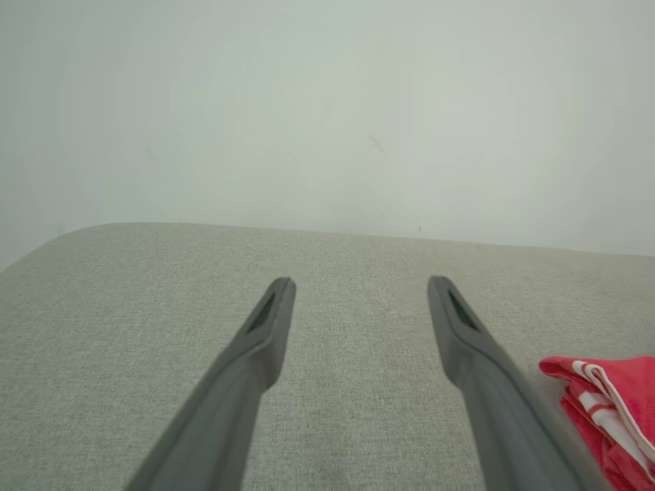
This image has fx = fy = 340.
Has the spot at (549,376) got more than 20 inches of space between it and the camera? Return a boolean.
False

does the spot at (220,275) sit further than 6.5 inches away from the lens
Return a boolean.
True

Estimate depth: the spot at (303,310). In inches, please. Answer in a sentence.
From the viewpoint of this photo, the spot at (303,310) is 11.4 inches away.

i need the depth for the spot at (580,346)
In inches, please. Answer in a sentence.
In camera coordinates, the spot at (580,346) has a depth of 10.6 inches.

